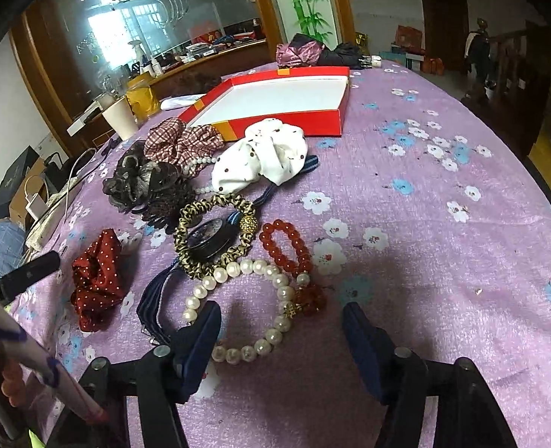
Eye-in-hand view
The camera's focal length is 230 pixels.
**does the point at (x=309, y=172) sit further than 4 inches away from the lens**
Yes.

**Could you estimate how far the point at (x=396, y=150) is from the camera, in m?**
0.202 metres.

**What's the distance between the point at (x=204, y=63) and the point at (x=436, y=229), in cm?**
87.7 centimetres.

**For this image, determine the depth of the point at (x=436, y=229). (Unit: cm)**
13.6 centimetres.

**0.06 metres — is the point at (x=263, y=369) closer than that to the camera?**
No.

